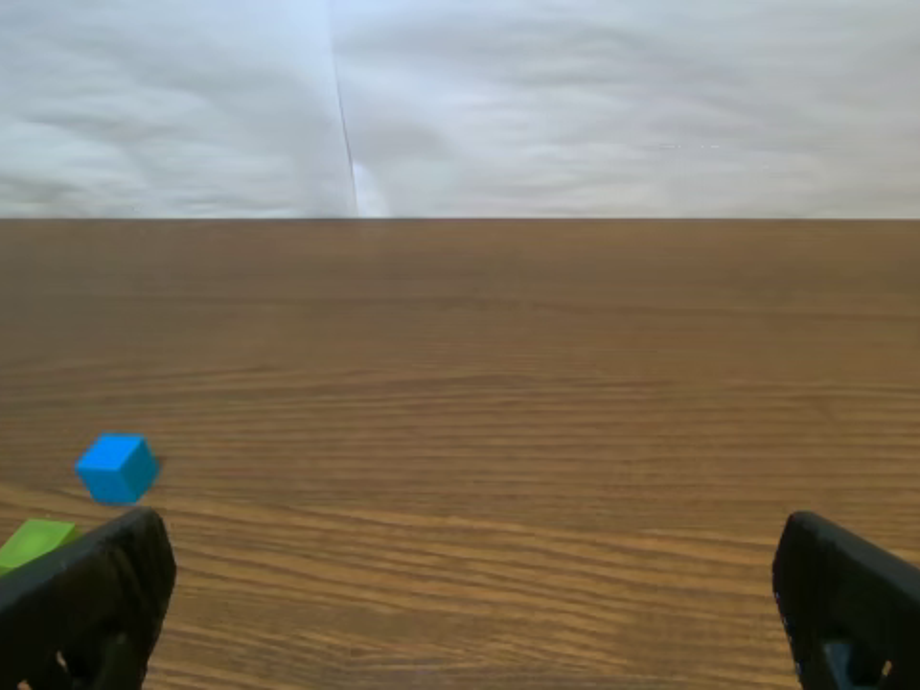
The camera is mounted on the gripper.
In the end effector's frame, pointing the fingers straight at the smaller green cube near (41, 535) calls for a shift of 20.2 cm left and 13.8 cm down.
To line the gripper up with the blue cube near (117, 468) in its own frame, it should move 19.1 cm left and 13.7 cm down.
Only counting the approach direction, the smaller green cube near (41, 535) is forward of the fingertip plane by 13.7 cm.
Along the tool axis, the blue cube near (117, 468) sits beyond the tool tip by 18.5 cm.
